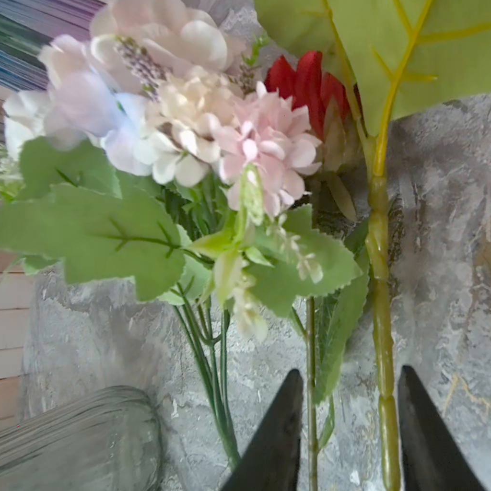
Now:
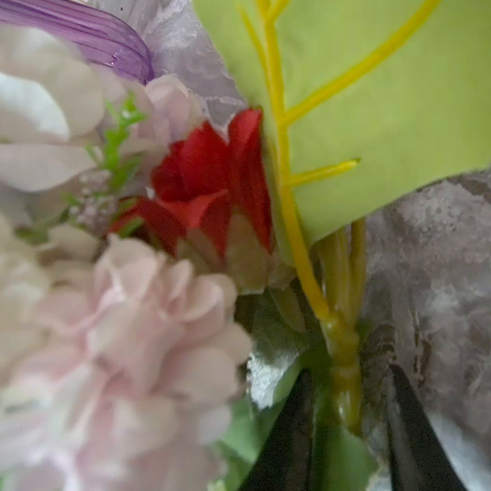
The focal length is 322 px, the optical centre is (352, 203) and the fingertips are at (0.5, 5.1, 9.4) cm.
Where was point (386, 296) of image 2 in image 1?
[396, 180]
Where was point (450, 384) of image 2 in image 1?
[438, 220]
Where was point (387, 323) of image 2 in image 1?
[397, 197]
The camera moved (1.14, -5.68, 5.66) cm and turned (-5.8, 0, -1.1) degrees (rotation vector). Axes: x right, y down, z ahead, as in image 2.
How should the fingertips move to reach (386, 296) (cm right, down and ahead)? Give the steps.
Same point in image 1: (396, 180)
Lens distortion: small
Without the rotation = (396, 180) rotated by (5.8, 0, 1.1) degrees = (397, 148)
Shift in y = 148 − 296 = -148 px
Pixels from centre = 148 − 203 = -55 px
Depth = (focal length × move down − pixels from centre × move ahead) ÷ shift = (322 × (-5.68) − (-55) × 5.66) ÷ (-148) = (-1828.96 − (-311.3)) ÷ (-148) = -1517.66 ÷ (-148) = 10.3 cm
Right of the camera ≈ 1.1 cm
Down from the camera ≈ 2.8 cm
Offset = (right, down, depth) − fingertips = (1.1, 2.8, 10.3) − (0.5, 5.1, 9.4) = (0.6, -2.3, 0.9) cm
If I closed now, would that point be between the fingertips? no
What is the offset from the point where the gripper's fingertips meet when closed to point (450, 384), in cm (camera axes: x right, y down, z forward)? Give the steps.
Same point in image 1: (438, 220)
Lens distortion: small
Without the rotation = (438, 220) rotated by (5.8, 0, 1.1) degrees = (438, 189)
Shift in y = 189 − 384 = -195 px
Pixels from centre = 189 − 203 = -14 px
Depth = (focal length × move down − pixels from centre × move ahead) ÷ shift = (322 × (-5.68) − (-14) × 5.66) ÷ (-195) = (-1828.96 − (-79.24)) ÷ (-195) = -1749.72 ÷ (-195) = 9.0 cm
Right of the camera ≈ 2.8 cm
Down from the camera ≈ 4.7 cm
Offset = (right, down, depth) − fingertips = (2.8, 4.7, 9.0) − (0.5, 5.1, 9.4) = (2.3, -0.4, -0.4) cm
If I closed now, would that point be between the fingertips? maybe
